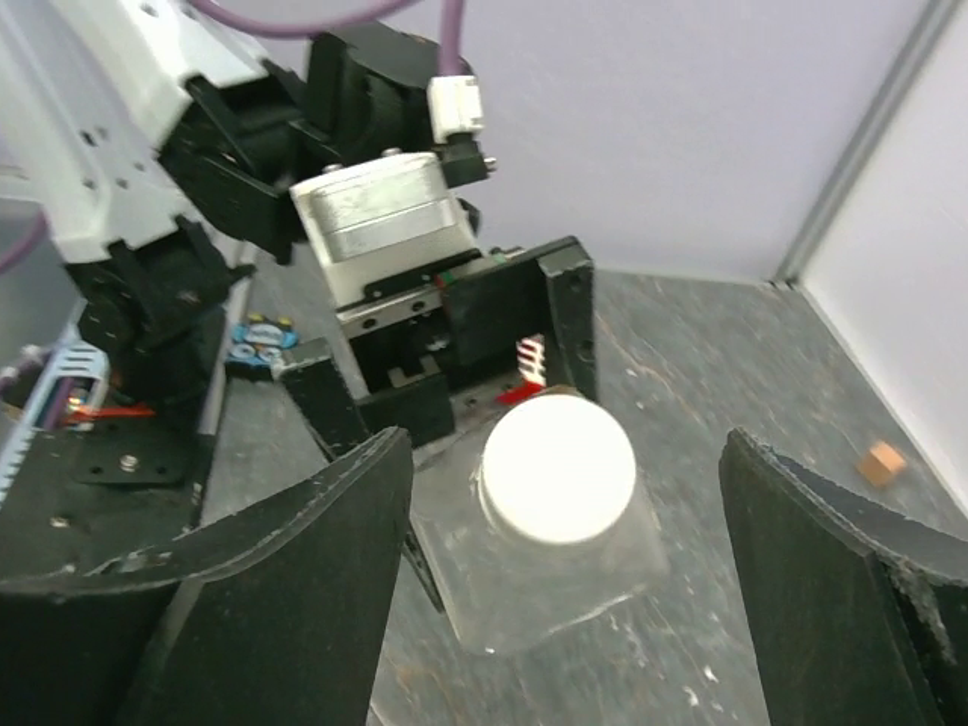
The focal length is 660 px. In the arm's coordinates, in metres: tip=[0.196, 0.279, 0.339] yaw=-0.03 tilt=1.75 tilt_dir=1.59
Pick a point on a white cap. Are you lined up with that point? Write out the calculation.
White cap: pixel (560, 469)
Going straight down, the gripper lands at: (546, 487)
Offset right in the image ≈ 0.002 m
Offset up in the image ≈ 0.004 m
Image right, in the arm's axes = (cos(yaw), sin(yaw)) = (cos(-0.03), sin(-0.03)) = (1.000, -0.030)
Image up, in the arm's axes = (-sin(yaw), cos(yaw)) = (0.030, 1.000)
Move = offset right · image right + offset up · image up = 0.002 · (1.000, -0.030) + 0.004 · (0.030, 1.000) = (0.002, 0.004) m
Goal = tip + move = (0.196, 0.279) + (0.002, 0.004) = (0.198, 0.283) m
Length of the move = √(0.002² + 0.004²) = 0.004 m
Lined up (within 0.02 m)? 0.004 < 0.02, so yes
